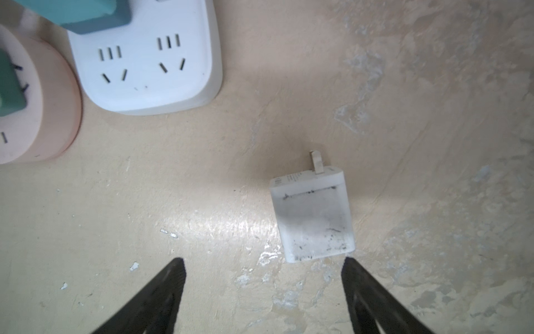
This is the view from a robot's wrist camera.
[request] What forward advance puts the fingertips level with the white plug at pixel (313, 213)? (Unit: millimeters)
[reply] 42 millimeters from the fingertips.
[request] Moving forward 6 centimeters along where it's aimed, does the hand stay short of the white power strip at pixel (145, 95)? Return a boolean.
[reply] true
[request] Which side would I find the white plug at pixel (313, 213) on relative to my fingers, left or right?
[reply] For the white plug at pixel (313, 213), it's right.
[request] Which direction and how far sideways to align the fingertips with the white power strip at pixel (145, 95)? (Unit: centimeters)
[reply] 8.0 centimeters left, approximately.
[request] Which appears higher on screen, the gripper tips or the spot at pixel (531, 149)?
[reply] In the 2D image, the spot at pixel (531, 149) appears higher than the gripper tips.
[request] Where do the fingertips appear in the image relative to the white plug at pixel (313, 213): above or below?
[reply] The fingertips appear below the white plug at pixel (313, 213) in the image.
